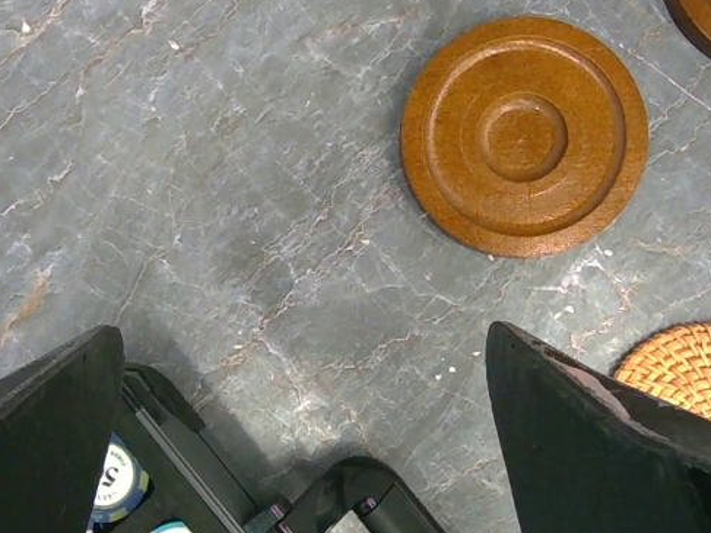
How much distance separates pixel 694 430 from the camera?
0.089 meters

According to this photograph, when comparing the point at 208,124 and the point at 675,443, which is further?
the point at 208,124

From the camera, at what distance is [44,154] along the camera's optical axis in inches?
12.13

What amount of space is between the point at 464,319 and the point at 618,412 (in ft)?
0.682

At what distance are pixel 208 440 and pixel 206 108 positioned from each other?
0.160 meters

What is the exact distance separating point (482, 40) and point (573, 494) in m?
0.234

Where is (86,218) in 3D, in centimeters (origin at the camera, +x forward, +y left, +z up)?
(30.7, 13.5, 2.4)

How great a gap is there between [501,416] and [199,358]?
0.199m

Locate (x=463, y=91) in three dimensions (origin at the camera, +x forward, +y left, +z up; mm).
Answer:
(293, -49, 80)

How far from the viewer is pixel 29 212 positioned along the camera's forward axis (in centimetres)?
30.8

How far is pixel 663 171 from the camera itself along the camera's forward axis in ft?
0.987

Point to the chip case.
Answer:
(323, 529)

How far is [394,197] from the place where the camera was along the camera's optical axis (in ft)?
0.997

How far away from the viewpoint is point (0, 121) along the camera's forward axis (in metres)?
0.309

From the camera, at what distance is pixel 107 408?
0.134 m

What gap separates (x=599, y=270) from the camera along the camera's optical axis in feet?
0.988
